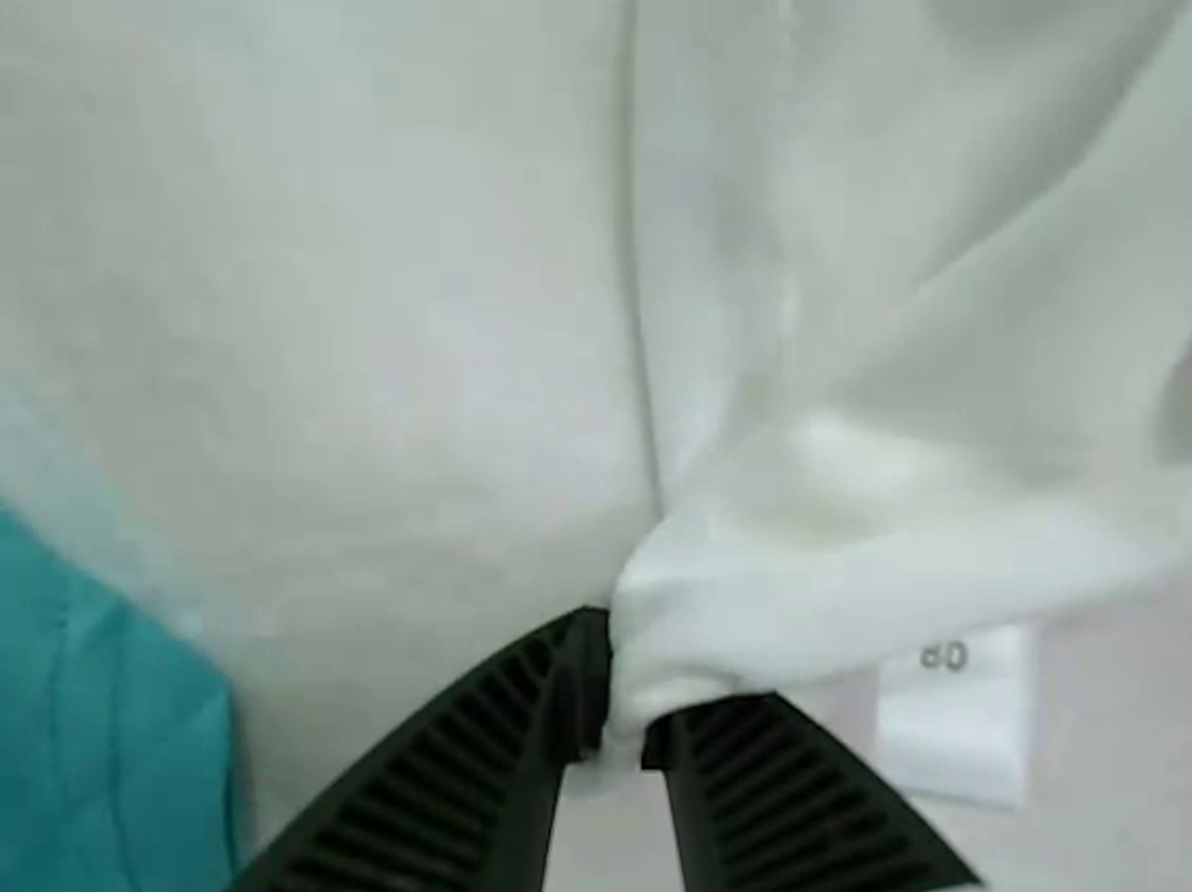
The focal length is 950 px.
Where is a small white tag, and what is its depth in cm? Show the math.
Position in the image: (954, 701)
Edges: (949, 795), (959, 639)
Size in pixels = √((959 − 949)² + (795 − 639)²) = 156 px
Physical size ≈ 2.1 cm
Depth = focal length × physical size ÷ size in pixels = 950 × 2.1 ÷ 156 = 12.8 cm
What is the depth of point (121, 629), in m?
0.124
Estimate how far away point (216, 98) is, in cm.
10.9
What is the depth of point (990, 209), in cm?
11.0
